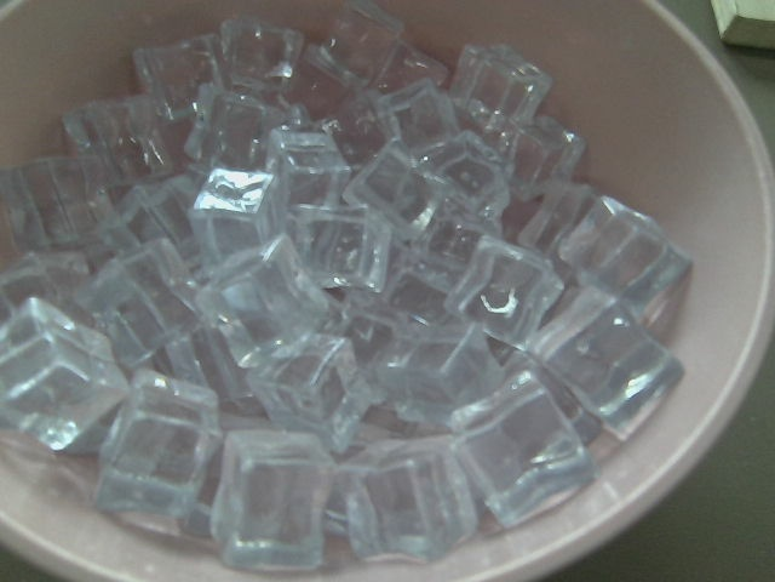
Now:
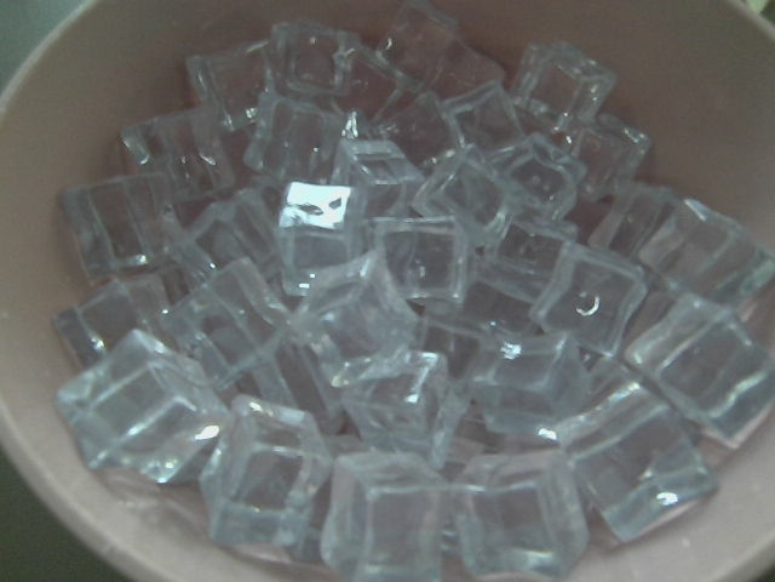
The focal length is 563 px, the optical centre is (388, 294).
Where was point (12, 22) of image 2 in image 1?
out of view
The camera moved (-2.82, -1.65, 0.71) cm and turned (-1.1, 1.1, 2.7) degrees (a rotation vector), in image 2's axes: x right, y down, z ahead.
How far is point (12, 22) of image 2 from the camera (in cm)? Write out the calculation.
Same point in image 1: out of view, so can't triangulate
Depth by eye: about 29.0 cm
